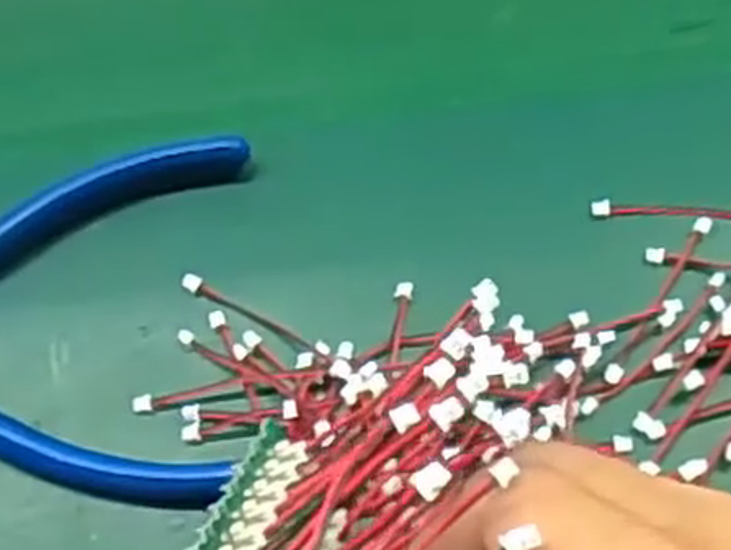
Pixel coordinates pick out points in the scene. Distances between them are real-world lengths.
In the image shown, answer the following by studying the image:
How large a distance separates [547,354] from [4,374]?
14.7 centimetres

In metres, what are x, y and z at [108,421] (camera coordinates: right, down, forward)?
(-0.068, 0.039, 0.314)

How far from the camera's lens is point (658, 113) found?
1.065 m

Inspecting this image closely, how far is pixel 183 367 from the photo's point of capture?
0.319 metres

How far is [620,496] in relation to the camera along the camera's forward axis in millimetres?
218

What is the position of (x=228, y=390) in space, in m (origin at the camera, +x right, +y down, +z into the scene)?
(-0.037, 0.031, 0.316)

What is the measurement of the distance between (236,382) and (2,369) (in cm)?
6.4

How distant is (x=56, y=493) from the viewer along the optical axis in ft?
1.004

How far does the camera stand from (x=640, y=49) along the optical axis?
1089 mm

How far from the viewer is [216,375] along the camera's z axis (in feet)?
1.044

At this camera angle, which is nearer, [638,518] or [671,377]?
[638,518]

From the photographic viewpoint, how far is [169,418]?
31.4 cm

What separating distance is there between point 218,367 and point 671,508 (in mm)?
144

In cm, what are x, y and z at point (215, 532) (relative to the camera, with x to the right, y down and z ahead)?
(-2.8, 4.8, 21.6)

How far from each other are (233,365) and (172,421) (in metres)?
0.022

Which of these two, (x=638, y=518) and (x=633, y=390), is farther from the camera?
(x=633, y=390)

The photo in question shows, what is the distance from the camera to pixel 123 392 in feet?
1.041

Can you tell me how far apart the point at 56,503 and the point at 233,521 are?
101 mm

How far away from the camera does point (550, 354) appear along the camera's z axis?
314 millimetres

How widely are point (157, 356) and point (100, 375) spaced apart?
0.053 feet
